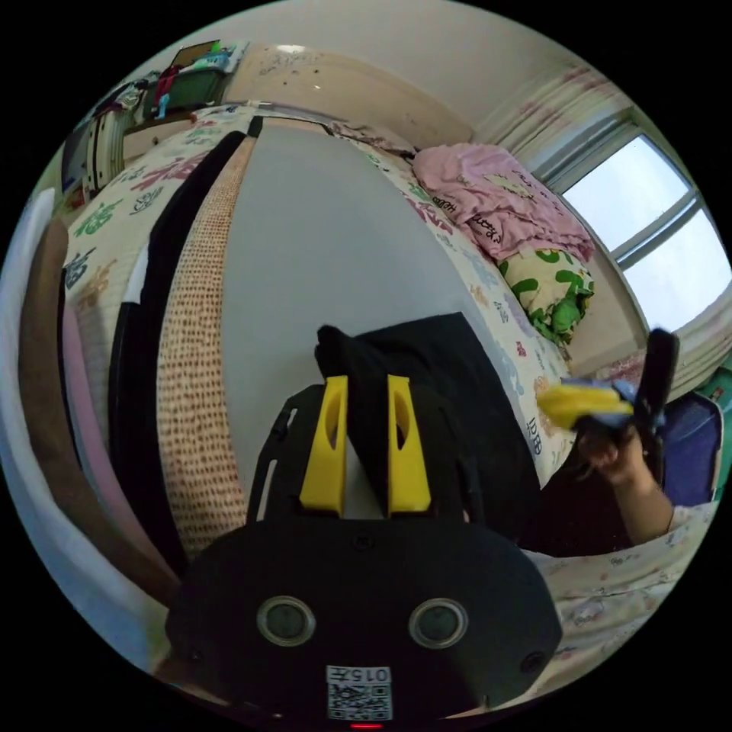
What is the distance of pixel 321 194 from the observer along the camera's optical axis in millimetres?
400

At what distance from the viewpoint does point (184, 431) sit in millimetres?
157

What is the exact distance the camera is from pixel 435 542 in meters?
0.045

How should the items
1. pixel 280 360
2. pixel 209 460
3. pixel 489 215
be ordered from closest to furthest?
pixel 209 460, pixel 280 360, pixel 489 215

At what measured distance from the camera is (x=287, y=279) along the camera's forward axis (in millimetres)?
269

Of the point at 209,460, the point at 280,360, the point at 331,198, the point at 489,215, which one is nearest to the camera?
the point at 209,460

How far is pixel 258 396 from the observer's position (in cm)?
20.3

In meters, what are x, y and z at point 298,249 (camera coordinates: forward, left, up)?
(0.299, 0.112, 0.199)

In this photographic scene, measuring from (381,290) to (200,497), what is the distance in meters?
0.369

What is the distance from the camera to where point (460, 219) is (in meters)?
0.747

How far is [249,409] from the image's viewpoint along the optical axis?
0.195m

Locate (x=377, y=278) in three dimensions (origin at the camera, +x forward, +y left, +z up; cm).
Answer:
(35.2, -1.6, 16.6)

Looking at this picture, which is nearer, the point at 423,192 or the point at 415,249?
the point at 415,249

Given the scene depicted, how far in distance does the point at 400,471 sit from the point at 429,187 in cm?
131.6

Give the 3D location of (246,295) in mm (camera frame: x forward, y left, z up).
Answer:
(234, 153, 99)

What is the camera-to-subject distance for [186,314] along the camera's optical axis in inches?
7.57

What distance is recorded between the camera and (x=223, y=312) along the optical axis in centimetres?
21.4

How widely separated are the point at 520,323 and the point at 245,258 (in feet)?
2.857

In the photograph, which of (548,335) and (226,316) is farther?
(548,335)

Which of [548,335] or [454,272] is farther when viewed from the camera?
[548,335]

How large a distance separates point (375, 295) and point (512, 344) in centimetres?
48.9

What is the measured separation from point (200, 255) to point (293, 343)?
0.661 feet

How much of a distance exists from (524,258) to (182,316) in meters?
1.186
